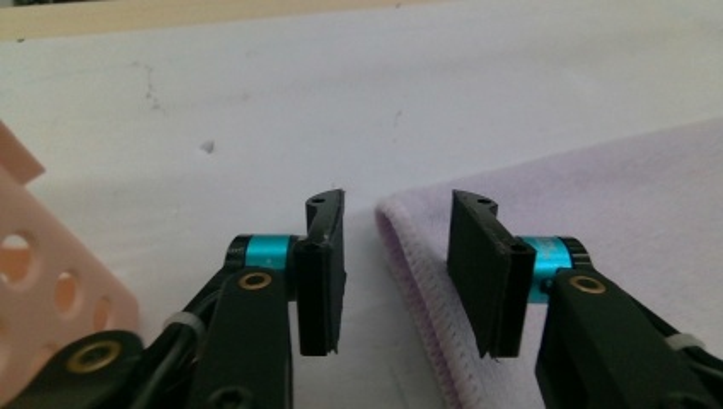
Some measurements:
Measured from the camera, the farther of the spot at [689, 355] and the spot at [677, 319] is the spot at [677, 319].
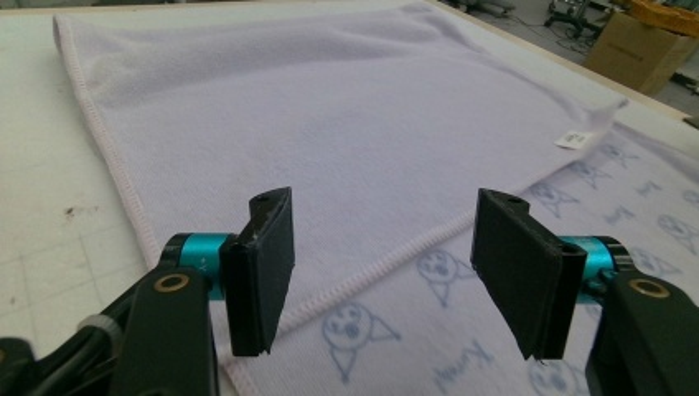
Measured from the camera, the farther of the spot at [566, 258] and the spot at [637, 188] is the spot at [637, 188].
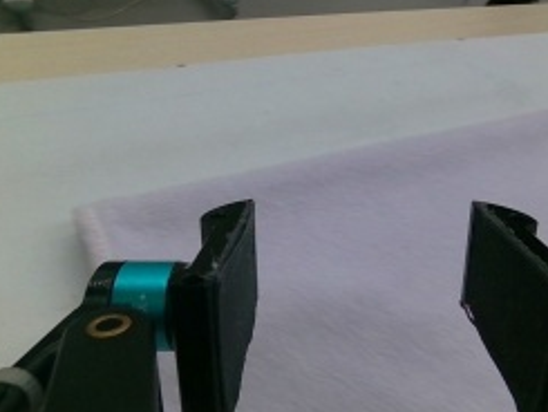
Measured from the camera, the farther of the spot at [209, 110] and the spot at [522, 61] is the spot at [522, 61].
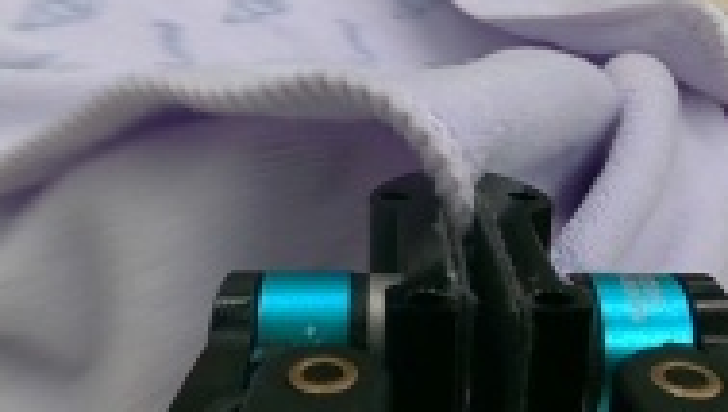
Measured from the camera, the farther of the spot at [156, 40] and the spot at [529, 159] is the spot at [156, 40].
